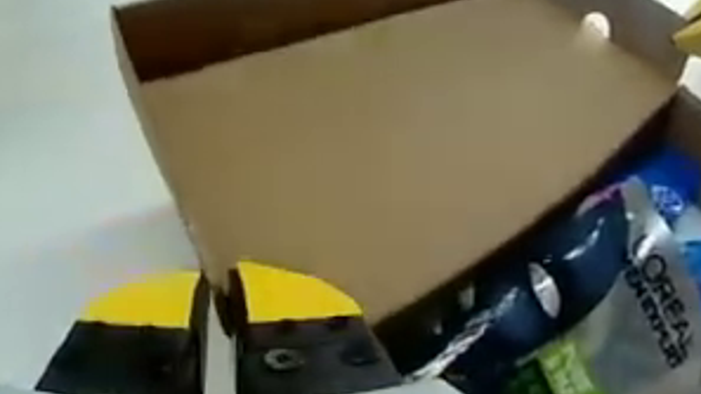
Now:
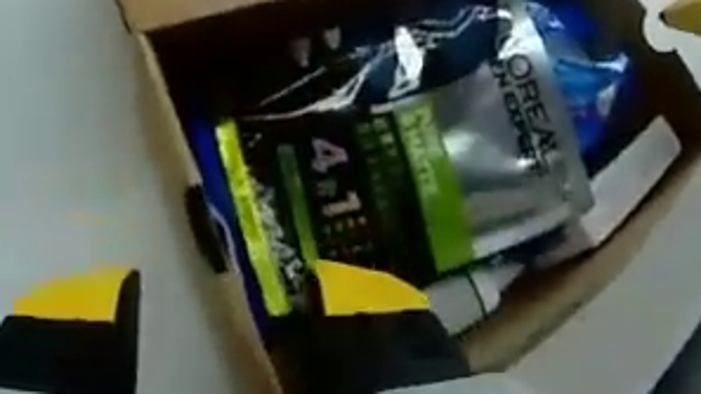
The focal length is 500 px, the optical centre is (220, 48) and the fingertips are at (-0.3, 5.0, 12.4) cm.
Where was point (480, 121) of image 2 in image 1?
[621, 336]
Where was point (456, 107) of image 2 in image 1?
[598, 332]
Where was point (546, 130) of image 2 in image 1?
[683, 321]
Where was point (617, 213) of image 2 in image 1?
out of view
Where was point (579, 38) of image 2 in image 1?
[692, 200]
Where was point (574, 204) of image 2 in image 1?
out of view
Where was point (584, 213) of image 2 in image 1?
out of view
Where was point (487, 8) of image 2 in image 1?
[614, 214]
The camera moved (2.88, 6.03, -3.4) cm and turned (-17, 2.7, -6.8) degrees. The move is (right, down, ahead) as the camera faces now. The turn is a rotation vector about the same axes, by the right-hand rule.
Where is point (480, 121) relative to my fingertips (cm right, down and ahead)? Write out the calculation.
Match in image 1: (621, 336)
Lens distortion: too large to triangulate
Estimated depth ~ 19.8 cm
Right of the camera ~ 11.4 cm
Down from the camera ~ 3.2 cm
Offset = (right, down, depth) - fingertips = (11.4, 3.2, 19.8) - (-0.3, 5.0, 12.4) = (11.7, -1.8, 7.4) cm
Between the fingers? no
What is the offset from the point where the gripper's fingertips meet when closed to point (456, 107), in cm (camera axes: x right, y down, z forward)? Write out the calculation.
Match in image 1: (598, 332)
Lens distortion: too large to triangulate
Estimated depth ~ 20.2 cm
Right of the camera ~ 10.4 cm
Down from the camera ~ 2.6 cm
Offset = (right, down, depth) - fingertips = (10.4, 2.6, 20.2) - (-0.3, 5.0, 12.4) = (10.7, -2.4, 7.8) cm
Between the fingers? no
